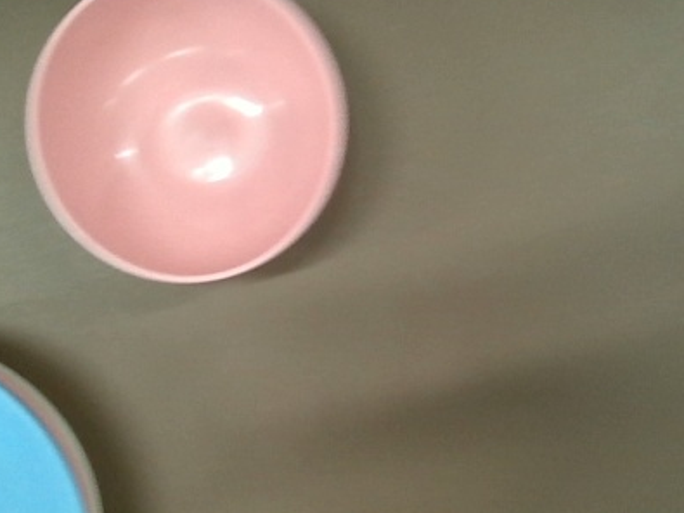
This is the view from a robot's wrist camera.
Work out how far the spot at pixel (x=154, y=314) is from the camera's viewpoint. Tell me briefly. In this image, the depth of the spot at pixel (x=154, y=314) is roughly 13.7 inches.
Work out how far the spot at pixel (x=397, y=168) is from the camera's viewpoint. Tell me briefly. In this image, the depth of the spot at pixel (x=397, y=168) is roughly 13.8 inches.
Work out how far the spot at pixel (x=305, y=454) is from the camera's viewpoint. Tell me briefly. In this image, the depth of the spot at pixel (x=305, y=454) is roughly 13.8 inches.
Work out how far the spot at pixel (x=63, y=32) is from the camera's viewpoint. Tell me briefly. In this image, the depth of the spot at pixel (x=63, y=32) is roughly 11.5 inches.
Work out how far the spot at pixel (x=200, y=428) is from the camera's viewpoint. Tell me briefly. In this image, the depth of the spot at pixel (x=200, y=428) is roughly 13.7 inches.
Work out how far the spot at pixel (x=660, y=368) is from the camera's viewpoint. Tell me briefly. In this image, the depth of the spot at pixel (x=660, y=368) is roughly 13.9 inches.
